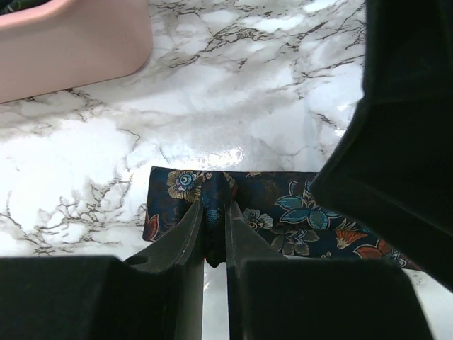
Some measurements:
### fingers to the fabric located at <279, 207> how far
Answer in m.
0.037 m

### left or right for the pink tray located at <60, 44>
Left

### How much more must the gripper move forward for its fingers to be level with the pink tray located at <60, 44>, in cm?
4.8 cm

